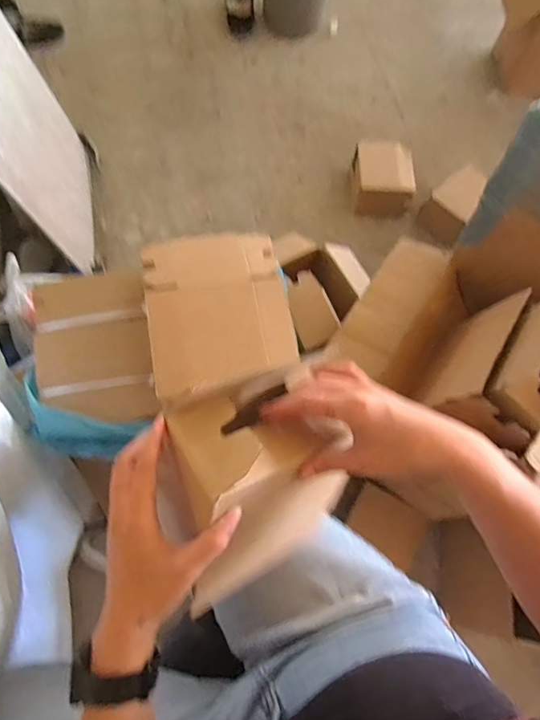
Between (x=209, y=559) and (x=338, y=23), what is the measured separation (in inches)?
75.61

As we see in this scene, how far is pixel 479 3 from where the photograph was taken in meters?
1.768

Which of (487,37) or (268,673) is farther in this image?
(487,37)

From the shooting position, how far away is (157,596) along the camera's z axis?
31.4cm

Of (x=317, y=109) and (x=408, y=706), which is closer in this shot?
(x=408, y=706)

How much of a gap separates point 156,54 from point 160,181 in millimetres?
486

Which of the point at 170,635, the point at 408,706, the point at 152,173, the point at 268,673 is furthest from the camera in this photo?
the point at 152,173

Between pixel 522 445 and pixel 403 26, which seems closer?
pixel 522 445

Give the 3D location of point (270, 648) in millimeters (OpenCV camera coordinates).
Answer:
(1, 309, 472)

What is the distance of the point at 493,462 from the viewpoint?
1.130 feet

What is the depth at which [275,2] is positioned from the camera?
5.367 ft

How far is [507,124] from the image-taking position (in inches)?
58.27

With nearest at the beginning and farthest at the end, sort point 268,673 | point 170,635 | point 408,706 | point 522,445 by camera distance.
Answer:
point 408,706
point 268,673
point 170,635
point 522,445

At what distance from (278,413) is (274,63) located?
1.629 metres

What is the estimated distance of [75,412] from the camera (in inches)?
27.66

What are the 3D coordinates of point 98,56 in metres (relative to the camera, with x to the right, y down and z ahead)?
(-0.560, -0.977, 1.560)

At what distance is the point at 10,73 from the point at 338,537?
3.928ft

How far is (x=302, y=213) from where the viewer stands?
143.6cm

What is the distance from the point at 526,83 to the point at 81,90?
1.383 m

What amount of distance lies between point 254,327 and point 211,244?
0.167m

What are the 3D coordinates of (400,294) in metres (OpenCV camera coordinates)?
(0.250, -0.122, 0.910)

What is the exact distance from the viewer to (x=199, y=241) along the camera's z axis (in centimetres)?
74.3

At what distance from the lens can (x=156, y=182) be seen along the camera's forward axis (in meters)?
1.406
